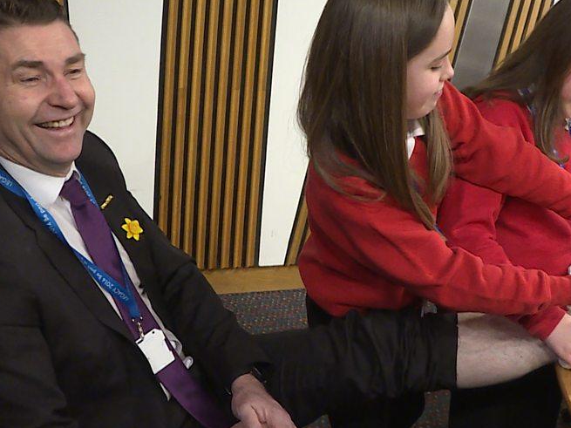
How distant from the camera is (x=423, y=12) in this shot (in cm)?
125

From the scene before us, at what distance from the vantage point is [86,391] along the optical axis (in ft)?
4.03

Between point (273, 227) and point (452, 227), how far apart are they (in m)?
1.96

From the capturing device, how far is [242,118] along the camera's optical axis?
10.3 feet

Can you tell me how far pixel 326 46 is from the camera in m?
1.31

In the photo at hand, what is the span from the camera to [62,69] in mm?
1236

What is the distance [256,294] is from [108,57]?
55.6 inches

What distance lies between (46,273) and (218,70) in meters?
2.02

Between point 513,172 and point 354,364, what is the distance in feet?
1.96

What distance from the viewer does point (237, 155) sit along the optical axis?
323 centimetres

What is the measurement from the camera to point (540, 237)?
161cm

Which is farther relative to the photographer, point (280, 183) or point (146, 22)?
point (280, 183)

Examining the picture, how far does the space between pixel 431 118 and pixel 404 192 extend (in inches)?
8.5

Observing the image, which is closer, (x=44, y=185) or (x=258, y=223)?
(x=44, y=185)

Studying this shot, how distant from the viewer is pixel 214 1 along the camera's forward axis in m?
2.87

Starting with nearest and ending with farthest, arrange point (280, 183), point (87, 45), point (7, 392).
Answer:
point (7, 392)
point (87, 45)
point (280, 183)

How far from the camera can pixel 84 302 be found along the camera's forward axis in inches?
47.2

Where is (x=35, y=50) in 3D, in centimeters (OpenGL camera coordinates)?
(-47, 30, -119)

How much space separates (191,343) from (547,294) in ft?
2.68

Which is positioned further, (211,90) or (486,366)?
(211,90)

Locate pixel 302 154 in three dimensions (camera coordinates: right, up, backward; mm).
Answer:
(91, 308, -3280)

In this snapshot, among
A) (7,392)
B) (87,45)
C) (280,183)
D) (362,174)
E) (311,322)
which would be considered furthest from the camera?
(280,183)

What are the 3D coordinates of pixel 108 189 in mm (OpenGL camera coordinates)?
(-410, 57, -1469)
